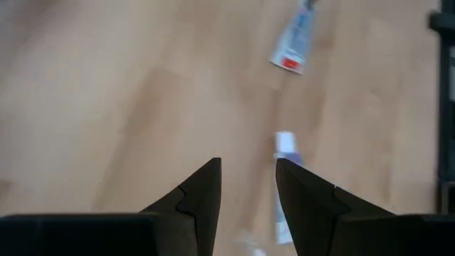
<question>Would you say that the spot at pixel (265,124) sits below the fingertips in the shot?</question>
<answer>No.</answer>
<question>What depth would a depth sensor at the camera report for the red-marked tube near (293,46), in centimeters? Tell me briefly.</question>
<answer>Looks like 25.8 centimeters.</answer>
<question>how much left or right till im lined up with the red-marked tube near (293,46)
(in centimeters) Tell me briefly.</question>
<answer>Estimate: 6.1 centimeters right.</answer>
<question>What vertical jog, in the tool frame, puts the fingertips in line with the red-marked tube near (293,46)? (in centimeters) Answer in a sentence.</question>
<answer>Shift 5.6 centimeters up.</answer>
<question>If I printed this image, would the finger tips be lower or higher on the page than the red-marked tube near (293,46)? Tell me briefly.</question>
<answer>In the image, the finger tips appear lower than the red-marked tube near (293,46).</answer>
